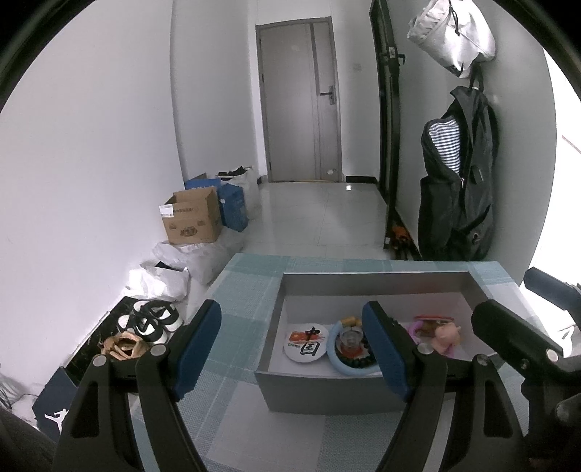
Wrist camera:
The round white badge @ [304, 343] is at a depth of 18.2cm.
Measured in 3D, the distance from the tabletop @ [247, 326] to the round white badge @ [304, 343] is 6.4cm.
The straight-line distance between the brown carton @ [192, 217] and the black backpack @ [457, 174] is 100.5cm.
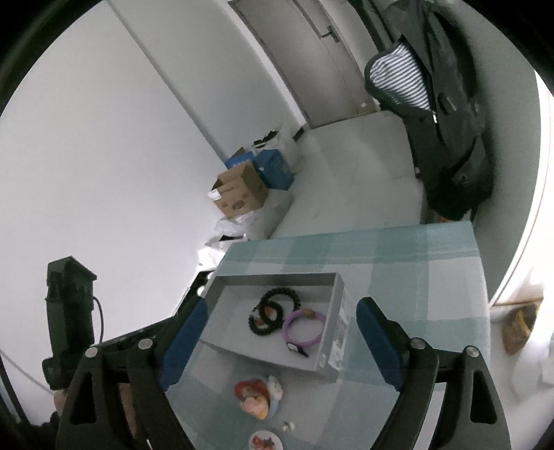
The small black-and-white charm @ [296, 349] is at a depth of 20.3cm.
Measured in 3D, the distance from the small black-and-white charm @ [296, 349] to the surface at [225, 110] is 165.8cm.
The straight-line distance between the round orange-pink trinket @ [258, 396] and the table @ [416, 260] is 23.7cm.
